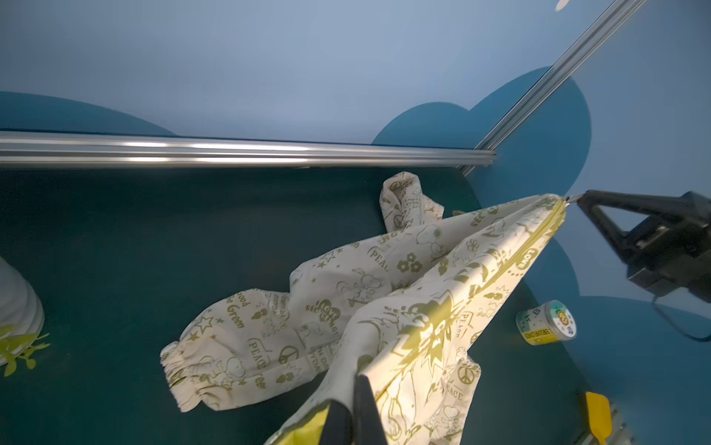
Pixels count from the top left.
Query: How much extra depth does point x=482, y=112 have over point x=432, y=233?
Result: 40.2 cm
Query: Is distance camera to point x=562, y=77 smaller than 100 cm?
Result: yes
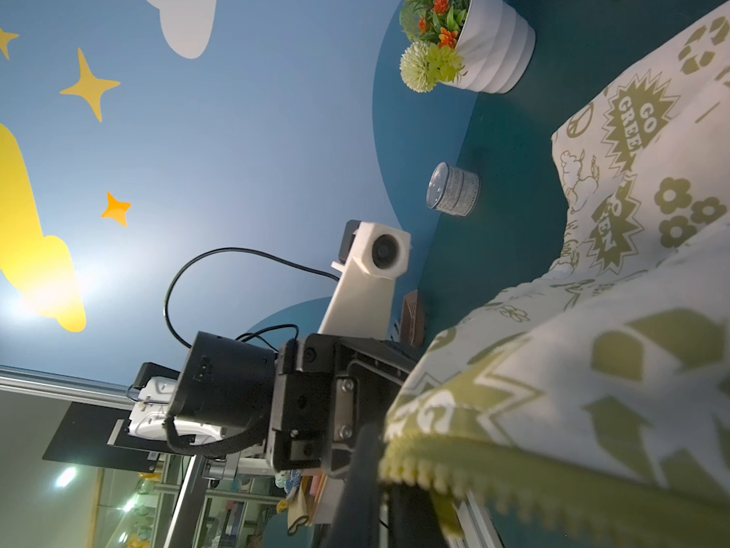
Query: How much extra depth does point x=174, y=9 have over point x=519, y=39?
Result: 13.5 cm
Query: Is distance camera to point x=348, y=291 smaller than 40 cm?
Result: yes
